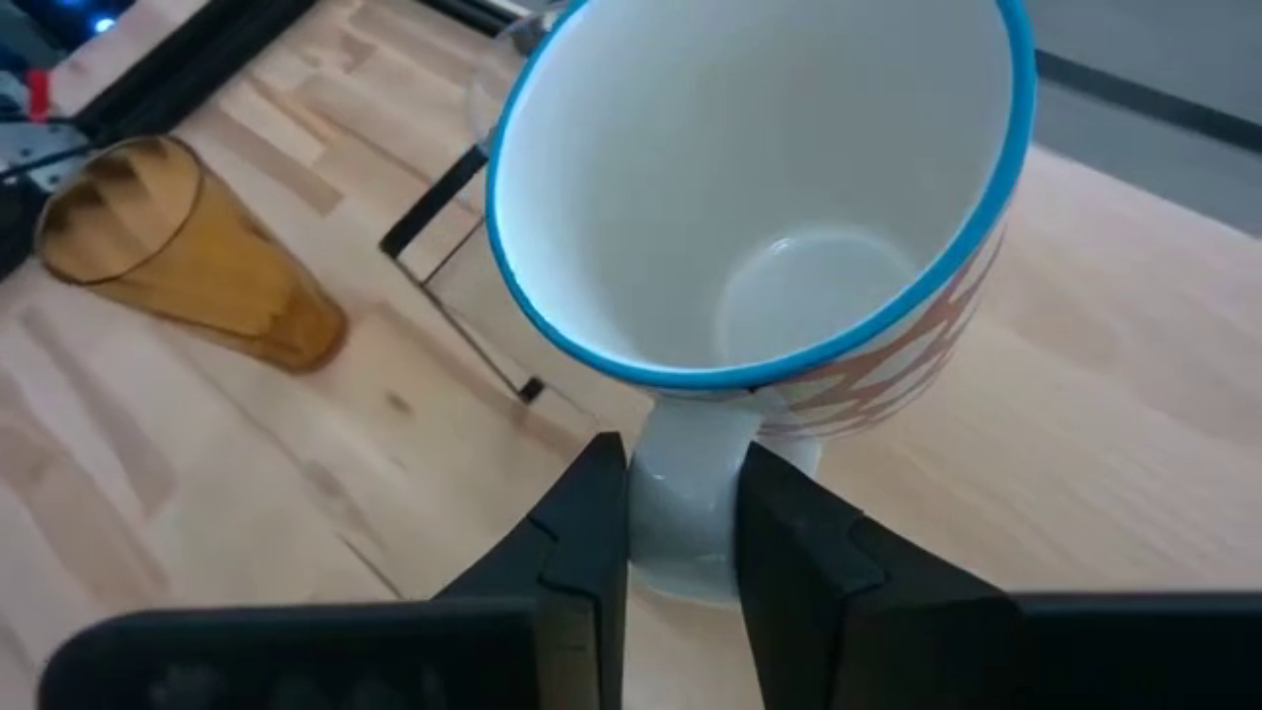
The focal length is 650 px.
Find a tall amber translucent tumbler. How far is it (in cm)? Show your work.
Pixel: (121, 217)
Endpoints: (174, 321), (228, 187)
Size in pixels = √((228 − 174)² + (321 − 187)²) = 144 px
True size ≈ 7.7 cm
Depth = focal length × true size / size in pixels = 650 × 7.7 / 144 = 34.8 cm
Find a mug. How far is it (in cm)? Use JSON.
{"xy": [760, 150], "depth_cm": 13.2}
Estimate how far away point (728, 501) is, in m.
0.092
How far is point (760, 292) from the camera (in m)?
0.139
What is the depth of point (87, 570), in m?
0.414
